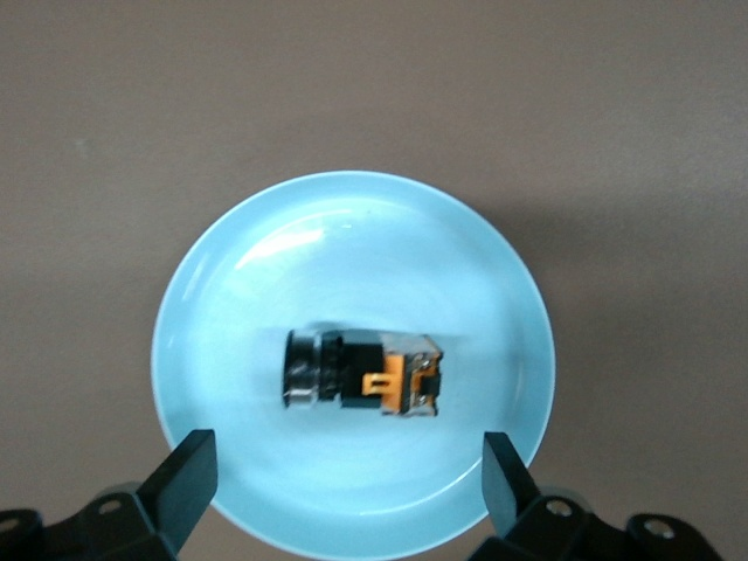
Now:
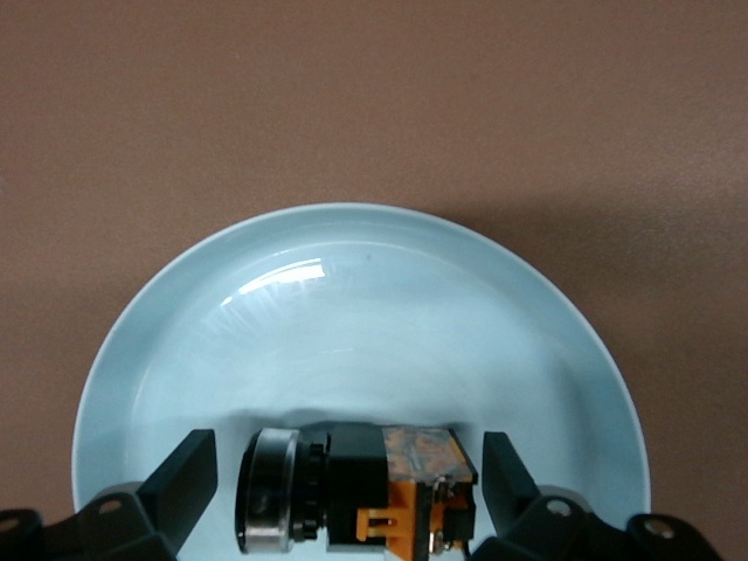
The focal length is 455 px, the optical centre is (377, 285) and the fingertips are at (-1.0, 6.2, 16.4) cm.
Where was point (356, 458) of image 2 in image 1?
[361, 344]
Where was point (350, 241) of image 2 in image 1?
[355, 199]
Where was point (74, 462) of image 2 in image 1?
[155, 358]
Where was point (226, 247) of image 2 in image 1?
[265, 202]
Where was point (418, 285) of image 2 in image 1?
[404, 233]
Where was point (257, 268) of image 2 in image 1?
[285, 218]
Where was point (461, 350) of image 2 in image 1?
[434, 279]
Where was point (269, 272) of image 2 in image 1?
[293, 222]
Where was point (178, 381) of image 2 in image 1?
[226, 301]
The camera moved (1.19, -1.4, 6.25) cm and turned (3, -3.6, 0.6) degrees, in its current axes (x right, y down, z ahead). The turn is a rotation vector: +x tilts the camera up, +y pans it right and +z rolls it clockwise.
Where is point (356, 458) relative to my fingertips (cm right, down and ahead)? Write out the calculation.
In image 1: (361, 344)
Lens distortion: small
Without the rotation = (361, 344) rotated by (-3, 3.6, -0.6) degrees = (390, 368)
Shift in y = 368 − 458 = -90 px
Pixels from centre = 368 − 285 = 83 px
Depth = (focal length × move down − pixels from centre × move ahead) / shift = (455 × (-1.4) − 83 × 6.25) / (-90) = (-637 − 518.75) / (-90) = -1155.75 / (-90) = 12.8 cm
Right of the camera = (x − centre x) × depth / focal length = (356 − 377) × 12.8 / 455 = -0.6 cm
Down from the camera = (y − centre y) × depth / focal length = (458 − 285) × 12.8 / 455 = 4.9 cm
From the fingertips = (right, down, depth) − fingertips = (-0.6, 4.9, 12.8) − (-1.0, 6.2, 16.4) = (0.4, -1.3, -3.6) cm
Between the fingers? maybe
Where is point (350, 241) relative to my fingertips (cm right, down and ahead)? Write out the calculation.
In image 1: (355, 199)
Lens distortion: small
Without the rotation = (355, 199) rotated by (-3, 3.6, -0.6) degrees = (383, 224)
Shift in x = 383 − 350 = 33 px
Pixels from centre = 383 − 377 = 6 px
Depth = (focal length × move right − pixels from centre × move ahead) / shift = (455 × 1.19 − 6 × 6.25) / 33 = (541.45 − 37.5) / 33 = 503.95 / 33 = 15.3 cm
Right of the camera = (x − centre x) × depth / focal length = (350 − 377) × 15.3 / 455 = -0.9 cm
Down from the camera = (y − centre y) × depth / focal length = (241 − 285) × 15.3 / 455 = -1.5 cm
From the fingertips = (right, down, depth) − fingertips = (-0.9, -1.5, 15.3) − (-1.0, 6.2, 16.4) = (0.1, -7.7, -1.1) cm
Between the fingers? no
